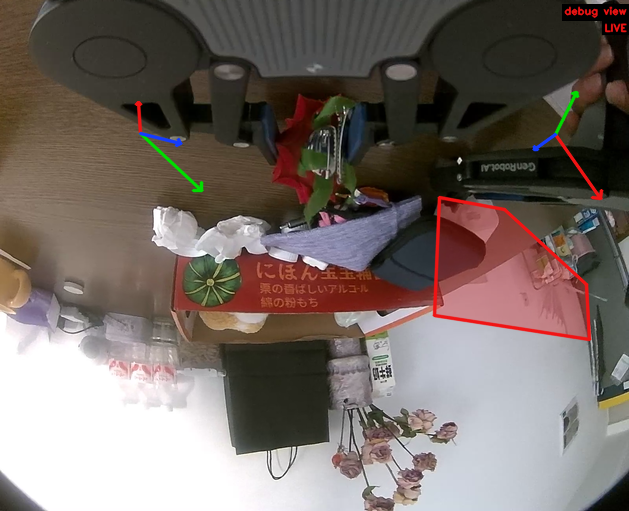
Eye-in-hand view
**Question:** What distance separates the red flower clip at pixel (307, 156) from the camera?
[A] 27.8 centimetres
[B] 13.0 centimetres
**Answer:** [B]

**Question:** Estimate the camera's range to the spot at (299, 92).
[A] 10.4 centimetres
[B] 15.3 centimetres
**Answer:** [B]

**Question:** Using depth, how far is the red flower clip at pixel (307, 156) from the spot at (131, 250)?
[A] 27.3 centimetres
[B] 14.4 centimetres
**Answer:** [A]

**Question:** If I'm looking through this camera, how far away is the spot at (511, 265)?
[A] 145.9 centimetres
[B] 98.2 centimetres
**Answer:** [A]

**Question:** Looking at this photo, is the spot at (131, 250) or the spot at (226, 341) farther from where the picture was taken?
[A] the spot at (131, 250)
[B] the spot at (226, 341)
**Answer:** [B]

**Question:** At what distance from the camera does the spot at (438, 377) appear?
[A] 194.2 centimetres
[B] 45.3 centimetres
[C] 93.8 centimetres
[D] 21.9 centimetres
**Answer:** [C]

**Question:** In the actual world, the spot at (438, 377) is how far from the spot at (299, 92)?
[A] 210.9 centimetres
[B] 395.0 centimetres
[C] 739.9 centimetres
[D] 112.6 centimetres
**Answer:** [D]

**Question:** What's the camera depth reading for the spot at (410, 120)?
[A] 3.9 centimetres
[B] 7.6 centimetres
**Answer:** [B]

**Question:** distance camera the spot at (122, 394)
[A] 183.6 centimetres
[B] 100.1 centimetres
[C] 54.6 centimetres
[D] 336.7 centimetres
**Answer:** [C]

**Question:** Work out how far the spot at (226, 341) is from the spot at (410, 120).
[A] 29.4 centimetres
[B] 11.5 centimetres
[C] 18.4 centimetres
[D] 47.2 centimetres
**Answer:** [D]

